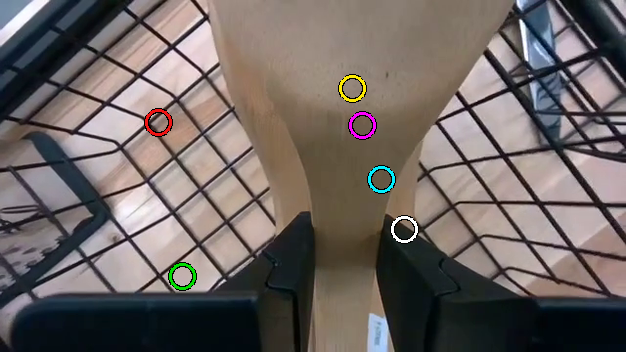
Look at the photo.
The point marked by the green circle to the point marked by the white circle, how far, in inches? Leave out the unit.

7.5

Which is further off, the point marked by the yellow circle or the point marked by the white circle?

point marked by the white circle

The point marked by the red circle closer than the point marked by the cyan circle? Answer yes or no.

no

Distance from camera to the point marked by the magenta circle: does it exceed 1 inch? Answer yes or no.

yes

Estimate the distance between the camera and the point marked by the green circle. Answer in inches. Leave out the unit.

8.9

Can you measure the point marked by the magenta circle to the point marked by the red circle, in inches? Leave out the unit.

7.6

